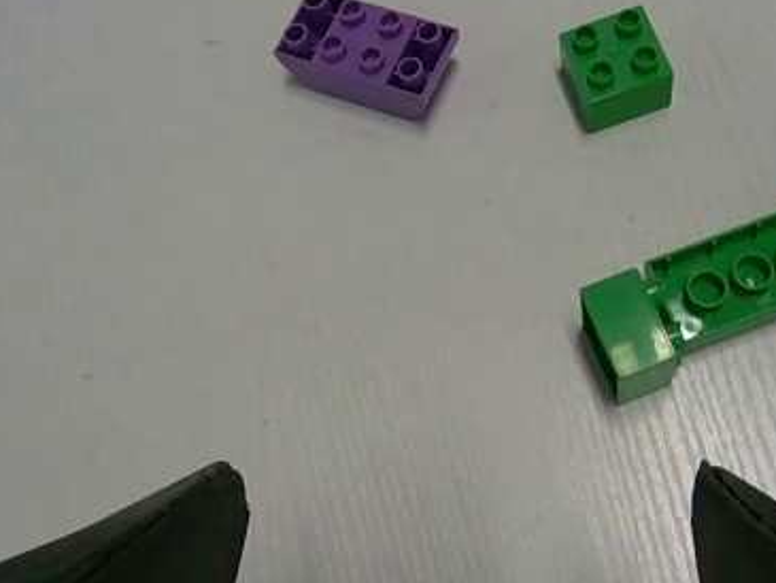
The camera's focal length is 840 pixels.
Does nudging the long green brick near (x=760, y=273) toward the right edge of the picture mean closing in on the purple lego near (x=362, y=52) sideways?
no
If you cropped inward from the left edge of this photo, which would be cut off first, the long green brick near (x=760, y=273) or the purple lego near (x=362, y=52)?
the purple lego
